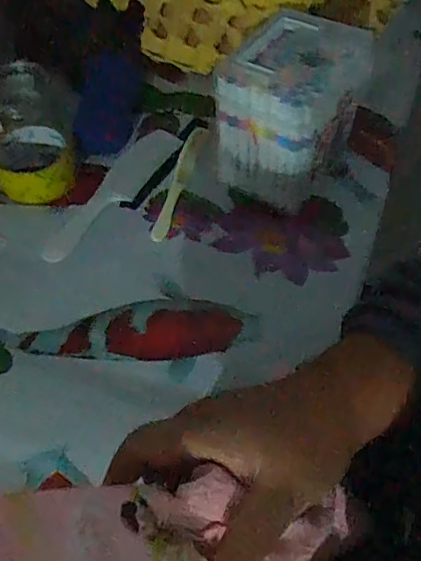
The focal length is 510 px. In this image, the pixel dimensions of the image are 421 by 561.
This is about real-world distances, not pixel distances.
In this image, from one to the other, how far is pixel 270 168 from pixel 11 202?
0.966 feet

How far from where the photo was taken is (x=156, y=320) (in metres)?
0.491

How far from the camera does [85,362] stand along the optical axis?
463 mm

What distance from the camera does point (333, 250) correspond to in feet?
1.757

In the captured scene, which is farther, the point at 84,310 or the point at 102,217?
the point at 102,217

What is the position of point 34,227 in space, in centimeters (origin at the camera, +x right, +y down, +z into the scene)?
(-19.4, -5.9, 56.1)

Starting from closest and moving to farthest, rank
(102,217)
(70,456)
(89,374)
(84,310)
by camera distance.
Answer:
(70,456), (89,374), (84,310), (102,217)

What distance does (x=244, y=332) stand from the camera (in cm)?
48.9

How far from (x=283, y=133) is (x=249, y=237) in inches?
4.61

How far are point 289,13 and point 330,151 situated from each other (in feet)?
0.577

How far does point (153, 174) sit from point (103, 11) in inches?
9.78

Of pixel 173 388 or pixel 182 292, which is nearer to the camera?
pixel 173 388

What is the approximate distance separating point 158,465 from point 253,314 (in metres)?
0.254

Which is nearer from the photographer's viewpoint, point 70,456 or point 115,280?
point 70,456

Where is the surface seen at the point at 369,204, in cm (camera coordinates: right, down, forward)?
(16.3, -7.8, 51.7)

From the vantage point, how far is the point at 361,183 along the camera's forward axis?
50.9 cm

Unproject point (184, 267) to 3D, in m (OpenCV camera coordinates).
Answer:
(-0.027, -0.013, 0.525)

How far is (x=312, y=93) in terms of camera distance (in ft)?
1.518

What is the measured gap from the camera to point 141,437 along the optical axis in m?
0.276

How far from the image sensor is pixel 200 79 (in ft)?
2.390

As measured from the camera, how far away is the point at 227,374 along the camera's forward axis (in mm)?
452

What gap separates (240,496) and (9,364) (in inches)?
11.42

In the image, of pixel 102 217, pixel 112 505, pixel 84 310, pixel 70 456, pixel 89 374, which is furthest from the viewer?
pixel 102 217
